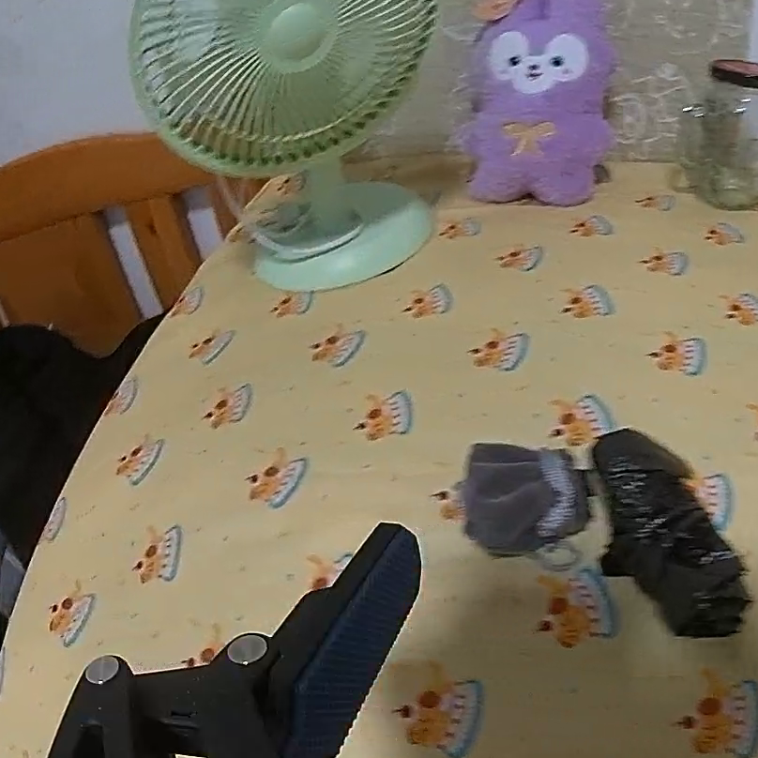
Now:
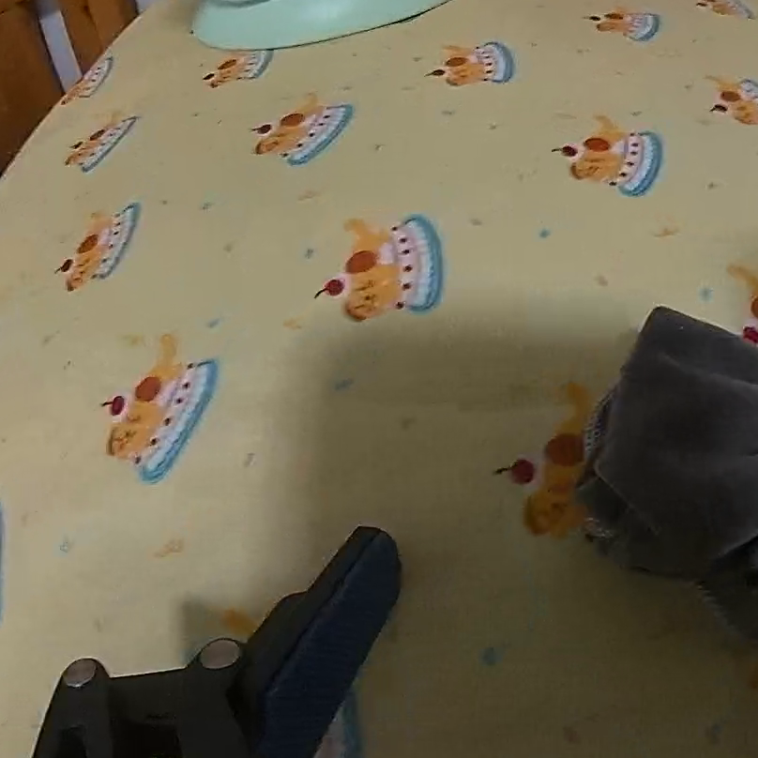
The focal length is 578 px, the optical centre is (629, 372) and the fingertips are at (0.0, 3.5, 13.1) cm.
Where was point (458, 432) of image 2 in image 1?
[420, 483]
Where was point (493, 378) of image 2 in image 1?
[434, 460]
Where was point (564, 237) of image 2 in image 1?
[469, 396]
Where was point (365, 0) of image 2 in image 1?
[364, 258]
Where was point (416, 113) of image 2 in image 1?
[397, 335]
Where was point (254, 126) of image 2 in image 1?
[310, 344]
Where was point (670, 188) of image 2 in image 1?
[527, 364]
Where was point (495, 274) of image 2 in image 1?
[436, 415]
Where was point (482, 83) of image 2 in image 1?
[432, 315]
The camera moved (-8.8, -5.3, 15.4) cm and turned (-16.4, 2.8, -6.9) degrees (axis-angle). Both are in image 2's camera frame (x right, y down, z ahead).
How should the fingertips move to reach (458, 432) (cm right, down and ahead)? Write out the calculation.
Match in image 1: (420, 483)
Lens distortion: small
Corrected for the turn = (420, 483) rotated by (16.4, -2.8, 6.9) degrees = (387, 289)
Parallax in y = 289 - 432 = -143 px
Pixels from centre = 289 - 372 = -83 px
Depth = (focal length · move down - pixels from centre · move ahead) / parallax = (578 · (-5.3) - (-83) · 15.4) / (-143) = (-3063.4 - (-1278.2)) / (-143) = -1785.2 / (-143) = 12.5 cm
Right of the camera = (x - centre x) · depth / focal length = (458 - 629) · 12.5 / 578 = -3.7 cm
Down from the camera = (y - centre y) · depth / focal length = (432 - 372) · 12.5 / 578 = 1.3 cm
Offset = (right, down, depth) - fingertips = (-3.7, 1.3, 12.5) - (0.0, 3.5, 13.1) = (-3.7, -2.2, -0.6) cm
Between the fingers? no
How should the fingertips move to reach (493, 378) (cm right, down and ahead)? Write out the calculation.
Match in image 1: (434, 460)
Lens distortion: small
Corrected for the turn = (434, 460) rotated by (16.4, -2.8, 6.9) degrees = (402, 267)
Parallax in y = 267 - 378 = -111 px
Pixels from centre = 267 - 372 = -105 px
Depth = (focal length · move down - pixels from centre · move ahead) / parallax = (578 · (-5.3) - (-105) · 15.4) / (-111) = (-3063.4 - (-1617)) / (-111) = -1446.4 / (-111) = 13.0 cm
Right of the camera = (x - centre x) · depth / focal length = (493 - 629) · 13.0 / 578 = -3.1 cm
Down from the camera = (y - centre y) · depth / focal length = (378 - 372) · 13.0 / 578 = 0.1 cm
Offset = (right, down, depth) - fingertips = (-3.1, 0.1, 13.0) - (0.0, 3.5, 13.1) = (-3.1, -3.4, -0.1) cm
Between the fingers? no
